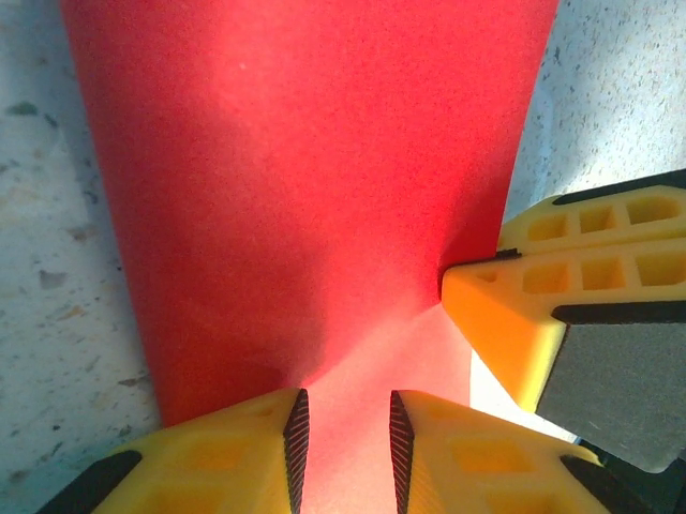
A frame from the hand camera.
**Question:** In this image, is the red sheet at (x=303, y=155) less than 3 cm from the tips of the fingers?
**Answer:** No

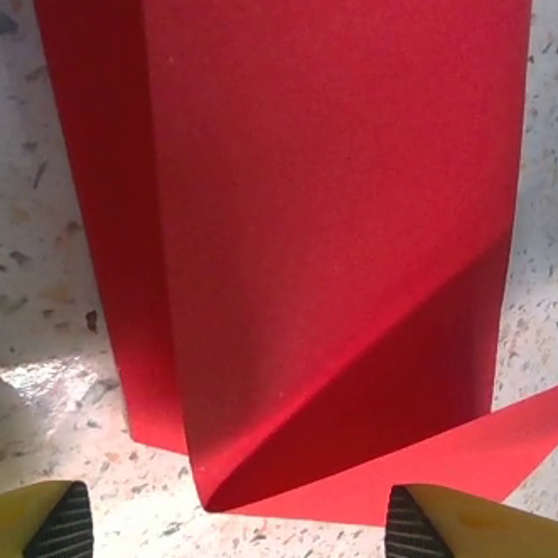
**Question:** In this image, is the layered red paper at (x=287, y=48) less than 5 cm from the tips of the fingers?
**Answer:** No

